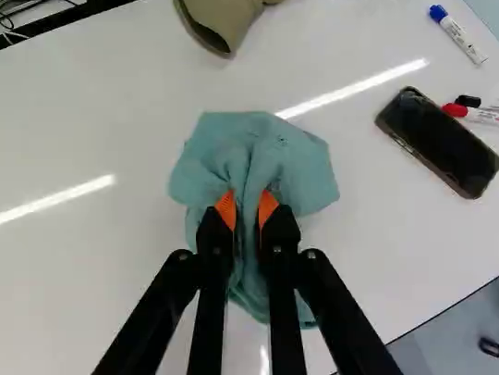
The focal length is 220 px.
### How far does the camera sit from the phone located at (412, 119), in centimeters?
30.2 cm or so.

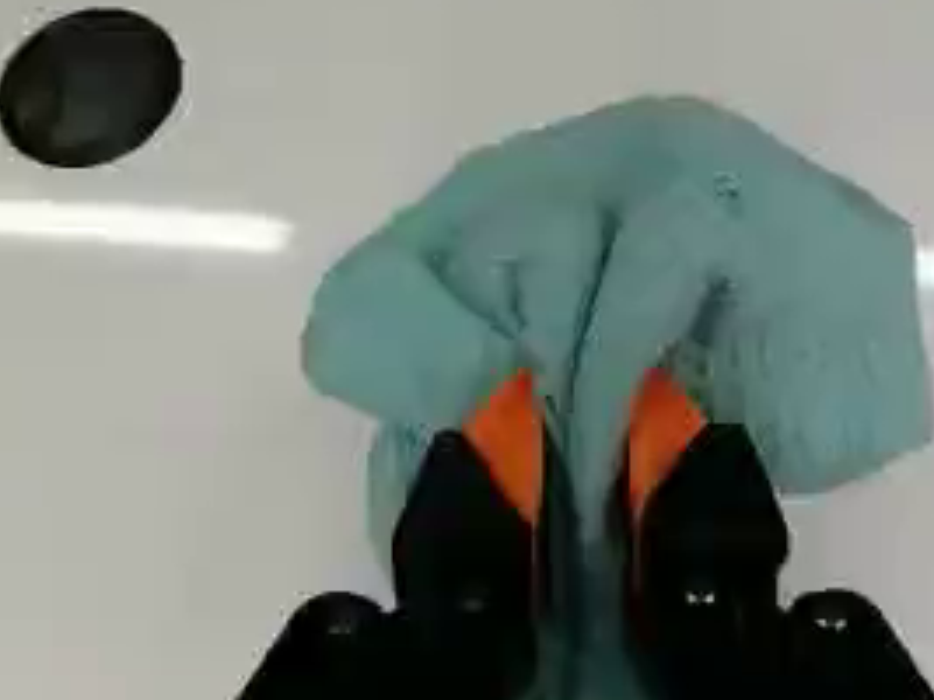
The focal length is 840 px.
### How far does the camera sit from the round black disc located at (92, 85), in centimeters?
40.5 cm or so.

